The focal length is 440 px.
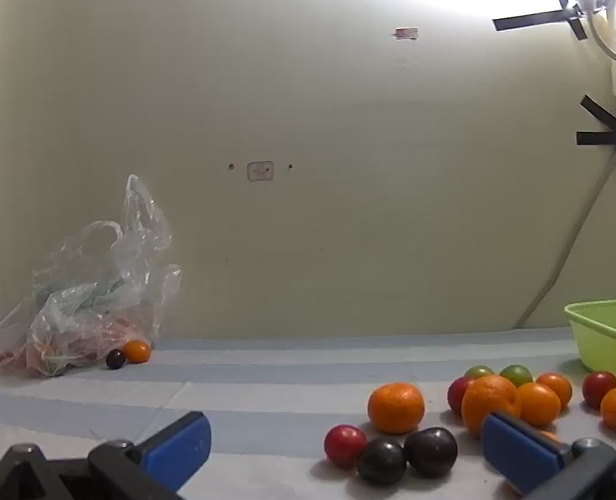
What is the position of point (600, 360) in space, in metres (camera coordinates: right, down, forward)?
(0.249, 0.087, 0.300)

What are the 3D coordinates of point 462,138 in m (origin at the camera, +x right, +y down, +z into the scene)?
(0.192, -0.147, 0.517)

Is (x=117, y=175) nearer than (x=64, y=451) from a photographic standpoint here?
No

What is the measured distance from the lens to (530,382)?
0.856 ft

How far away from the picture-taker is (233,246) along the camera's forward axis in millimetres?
574

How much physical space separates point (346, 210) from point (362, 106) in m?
0.137

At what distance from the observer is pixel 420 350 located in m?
0.455

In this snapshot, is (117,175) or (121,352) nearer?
(121,352)

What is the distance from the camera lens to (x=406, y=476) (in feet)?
0.714

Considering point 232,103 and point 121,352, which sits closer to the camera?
point 121,352

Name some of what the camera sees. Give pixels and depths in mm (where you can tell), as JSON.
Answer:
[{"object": "dark fruit", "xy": [130, 355], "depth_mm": 483}, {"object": "clear plastic bag", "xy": [80, 311]}]

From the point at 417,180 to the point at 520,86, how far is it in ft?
0.642

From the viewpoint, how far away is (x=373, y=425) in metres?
0.284

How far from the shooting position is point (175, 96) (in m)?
0.566

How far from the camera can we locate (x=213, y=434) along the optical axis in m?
0.291

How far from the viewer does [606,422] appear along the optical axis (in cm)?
22.3

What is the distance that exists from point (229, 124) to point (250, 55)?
0.332 feet

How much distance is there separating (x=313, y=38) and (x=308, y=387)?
43.8 centimetres
